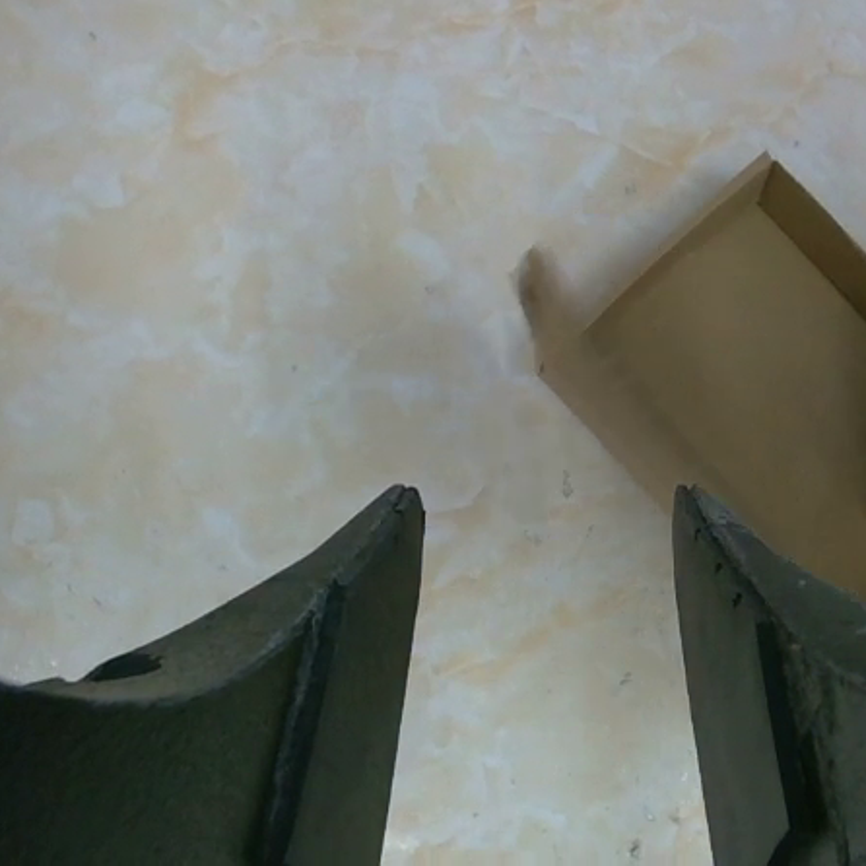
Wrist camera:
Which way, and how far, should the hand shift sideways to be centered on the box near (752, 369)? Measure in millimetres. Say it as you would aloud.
Right: ninety millimetres.
